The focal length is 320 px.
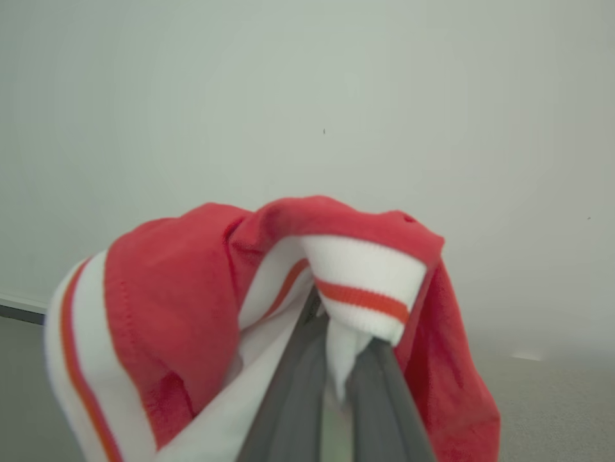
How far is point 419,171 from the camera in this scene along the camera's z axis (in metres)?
0.453

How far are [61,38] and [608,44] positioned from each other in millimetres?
839

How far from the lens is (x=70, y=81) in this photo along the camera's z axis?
606 mm

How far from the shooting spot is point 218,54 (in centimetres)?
52.2

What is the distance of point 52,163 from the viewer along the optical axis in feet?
1.965

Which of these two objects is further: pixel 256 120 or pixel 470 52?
pixel 256 120

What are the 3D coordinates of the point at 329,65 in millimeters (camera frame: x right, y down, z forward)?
(32, -234, 462)

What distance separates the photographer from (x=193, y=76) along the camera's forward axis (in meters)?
0.539

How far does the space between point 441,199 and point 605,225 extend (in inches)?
9.51

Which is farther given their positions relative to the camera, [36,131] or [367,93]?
[36,131]

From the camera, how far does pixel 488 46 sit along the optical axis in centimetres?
40.1

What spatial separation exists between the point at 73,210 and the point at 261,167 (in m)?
0.355

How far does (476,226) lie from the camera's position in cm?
44.8

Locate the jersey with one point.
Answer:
[203,301]

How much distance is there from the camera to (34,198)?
609mm

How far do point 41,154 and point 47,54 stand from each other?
175 mm

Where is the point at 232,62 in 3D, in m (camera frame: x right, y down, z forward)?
(-0.113, -0.256, 0.513)
